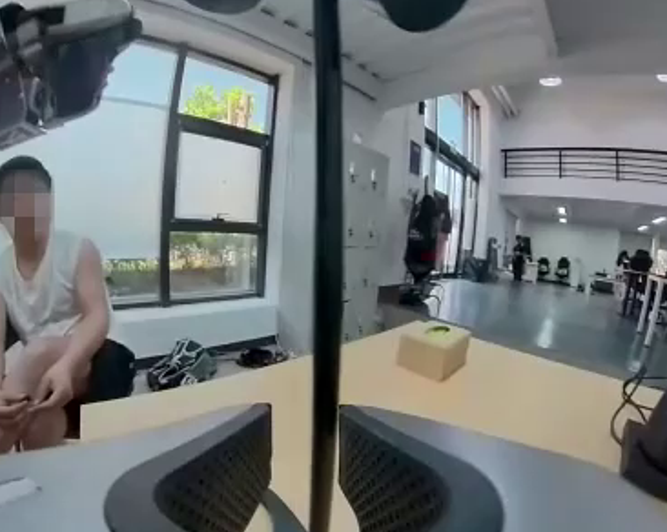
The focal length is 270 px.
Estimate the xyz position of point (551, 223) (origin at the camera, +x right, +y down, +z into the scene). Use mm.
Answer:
(4525, -881, 4966)

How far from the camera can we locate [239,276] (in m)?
2.496

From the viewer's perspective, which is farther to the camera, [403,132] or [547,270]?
[547,270]

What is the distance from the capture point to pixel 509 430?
1.267ft

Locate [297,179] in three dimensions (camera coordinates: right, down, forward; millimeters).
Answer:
(-283, -709, 2175)

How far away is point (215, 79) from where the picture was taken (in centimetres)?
198.4

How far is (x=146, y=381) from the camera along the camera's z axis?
1582 mm

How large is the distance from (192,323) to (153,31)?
2.321 m

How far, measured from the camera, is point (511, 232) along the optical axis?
563.3 centimetres

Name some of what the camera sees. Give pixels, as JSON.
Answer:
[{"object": "lamp stem", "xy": [318, 250]}]

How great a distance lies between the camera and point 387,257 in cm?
349.1

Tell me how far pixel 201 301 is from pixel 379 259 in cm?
169.2

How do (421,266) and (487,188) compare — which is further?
(487,188)

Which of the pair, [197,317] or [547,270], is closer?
[197,317]

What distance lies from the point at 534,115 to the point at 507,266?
3.327 metres

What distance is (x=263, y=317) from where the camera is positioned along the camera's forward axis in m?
2.343

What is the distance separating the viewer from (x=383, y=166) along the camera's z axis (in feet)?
8.317

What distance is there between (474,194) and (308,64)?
443.1 cm
